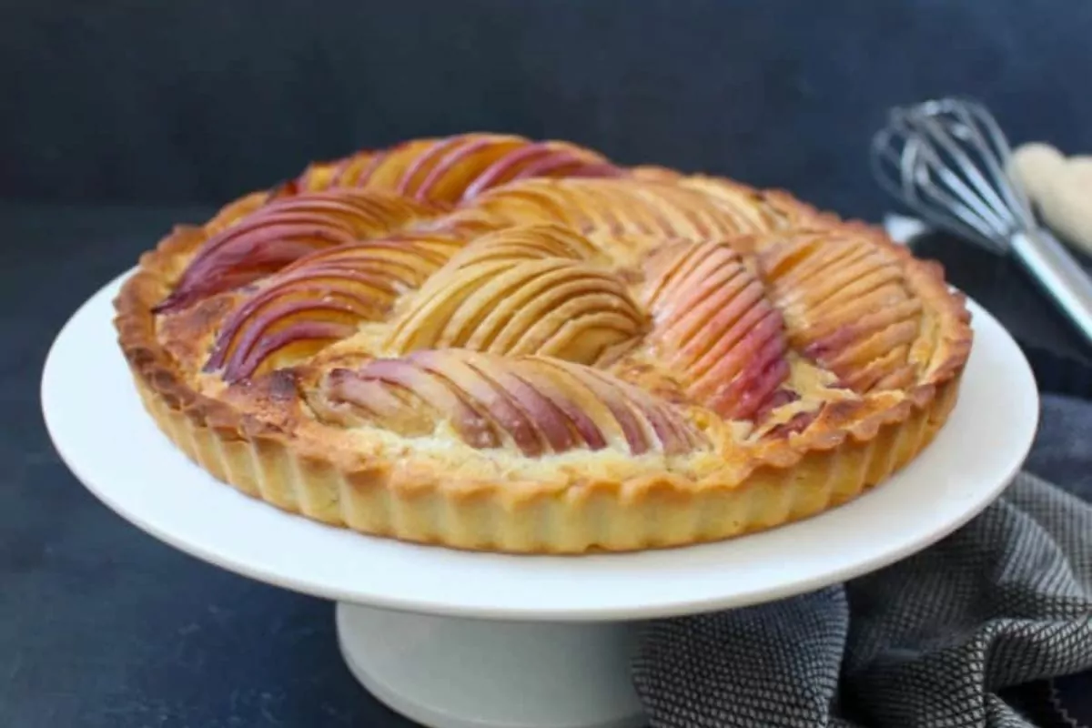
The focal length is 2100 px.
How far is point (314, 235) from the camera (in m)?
0.669
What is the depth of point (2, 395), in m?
0.833
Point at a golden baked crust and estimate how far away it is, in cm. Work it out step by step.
Position in the image: (541, 350)
Edges: (116, 324), (961, 364)
Size in pixels = sqrt((961 - 116)^2 + (364 - 324)^2) = 846 px
True size: about 24.5 cm
Depth = focal length * true size / size in pixels = 2100 * 24.5 / 846 = 60.8 cm
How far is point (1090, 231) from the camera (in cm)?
85.3
